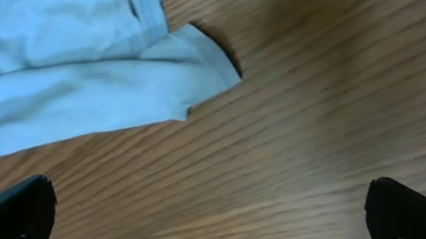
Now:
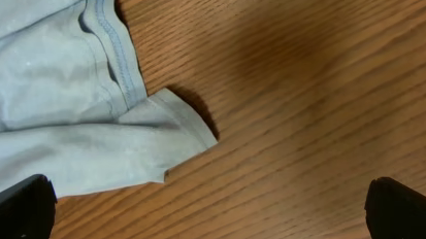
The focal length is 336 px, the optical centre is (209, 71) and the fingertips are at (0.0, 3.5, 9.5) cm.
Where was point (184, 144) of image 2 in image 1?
[207, 80]
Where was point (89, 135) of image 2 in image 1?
[111, 71]
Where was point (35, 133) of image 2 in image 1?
[58, 70]
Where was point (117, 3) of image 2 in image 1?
out of view
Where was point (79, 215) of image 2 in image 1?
[105, 151]
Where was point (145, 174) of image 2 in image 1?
[168, 111]
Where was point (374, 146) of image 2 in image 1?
[406, 87]
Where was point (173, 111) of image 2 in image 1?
[196, 46]
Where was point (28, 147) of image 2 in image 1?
[52, 85]
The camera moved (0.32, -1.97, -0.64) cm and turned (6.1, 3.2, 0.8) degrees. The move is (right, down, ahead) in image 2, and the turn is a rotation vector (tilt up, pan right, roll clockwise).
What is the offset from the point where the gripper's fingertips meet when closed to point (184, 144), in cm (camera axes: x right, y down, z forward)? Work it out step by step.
In image 1: (207, 80)
Lens distortion: small
Corrected for the turn = (207, 80) rotated by (-6.1, -3.2, -0.8) degrees = (188, 116)
Parallax in y = 116 − 144 = -28 px
Pixels from centre = 116 − 71 = 45 px
Depth = (focal length × move down − pixels from centre × move ahead) / parallax = (336 × (-1.97) − 45 × (-0.64)) / (-28) = (-661.92 − (-28.8)) / (-28) = -633.12 / (-28) = 22.6 cm
Right of the camera = (x − centre x) × depth / focal length = (184 − 209) × 22.6 / 336 = -1.7 cm
Down from the camera = (y − centre y) × depth / focal length = (144 − 71) × 22.6 / 336 = 4.9 cm
From the fingertips = (right, down, depth) − fingertips = (-1.7, 4.9, 22.6) − (0.0, 3.5, 9.5) = (-1.7, 1.4, 13.1) cm
If I closed now, would that point be between the fingertips? no
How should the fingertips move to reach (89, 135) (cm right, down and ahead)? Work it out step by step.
In image 1: (111, 71)
Lens distortion: small
Corrected for the turn = (111, 71) rotated by (-6.1, -3.2, -0.8) degrees = (90, 109)
Parallax in y = 109 − 135 = -26 px
Pixels from centre = 109 − 71 = 38 px
Depth = (focal length × move down − pixels from centre × move ahead) / parallax = (336 × (-1.97) − 38 × (-0.64)) / (-26) = (-661.92 − (-24.32)) / (-26) = -637.6 / (-26) = 24.5 cm
Right of the camera = (x − centre x) × depth / focal length = (89 − 209) × 24.5 / 336 = -8.8 cm
Down from the camera = (y − centre y) × depth / focal length = (135 − 71) × 24.5 / 336 = 4.7 cm
From the fingertips = (right, down, depth) − fingertips = (-8.8, 4.7, 24.5) − (0.0, 3.5, 9.5) = (-8.8, 1.2, 15.0) cm
If I closed now, would that point be between the fingertips? no
